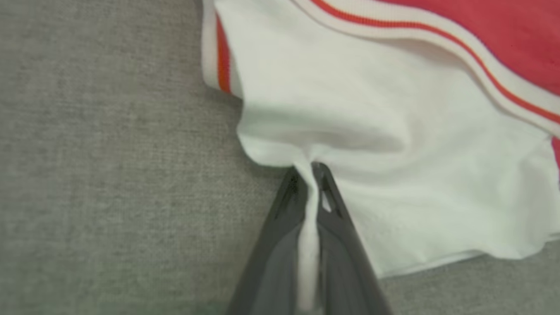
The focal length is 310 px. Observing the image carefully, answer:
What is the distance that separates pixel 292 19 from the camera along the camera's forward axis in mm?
103

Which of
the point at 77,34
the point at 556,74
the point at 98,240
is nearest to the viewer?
the point at 98,240

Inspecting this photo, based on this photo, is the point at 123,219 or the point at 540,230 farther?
the point at 540,230

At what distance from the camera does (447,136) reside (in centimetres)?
11.0

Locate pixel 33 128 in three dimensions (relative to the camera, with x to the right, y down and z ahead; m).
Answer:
(-0.065, -0.008, 0.083)

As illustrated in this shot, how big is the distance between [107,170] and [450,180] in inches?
4.44

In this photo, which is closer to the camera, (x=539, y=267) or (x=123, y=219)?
(x=123, y=219)

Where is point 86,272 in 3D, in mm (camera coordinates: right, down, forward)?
(-46, 27, 75)

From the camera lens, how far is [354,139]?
0.333 feet

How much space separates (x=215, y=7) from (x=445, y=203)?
10.3 centimetres

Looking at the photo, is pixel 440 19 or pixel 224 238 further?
pixel 440 19

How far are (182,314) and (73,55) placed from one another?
0.267ft

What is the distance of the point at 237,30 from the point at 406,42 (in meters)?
0.064

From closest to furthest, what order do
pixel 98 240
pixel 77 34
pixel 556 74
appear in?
pixel 98 240, pixel 77 34, pixel 556 74

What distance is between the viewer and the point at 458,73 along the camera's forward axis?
11.6cm

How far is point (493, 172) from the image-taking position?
0.115 meters

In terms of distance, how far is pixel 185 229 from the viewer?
8.5cm

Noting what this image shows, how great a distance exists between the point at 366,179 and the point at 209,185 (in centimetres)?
5.1

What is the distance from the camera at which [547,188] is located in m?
0.114

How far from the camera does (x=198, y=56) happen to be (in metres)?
0.109

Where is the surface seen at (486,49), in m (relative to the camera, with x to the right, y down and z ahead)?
(0.084, -0.044, 0.119)

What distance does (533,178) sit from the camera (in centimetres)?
11.6
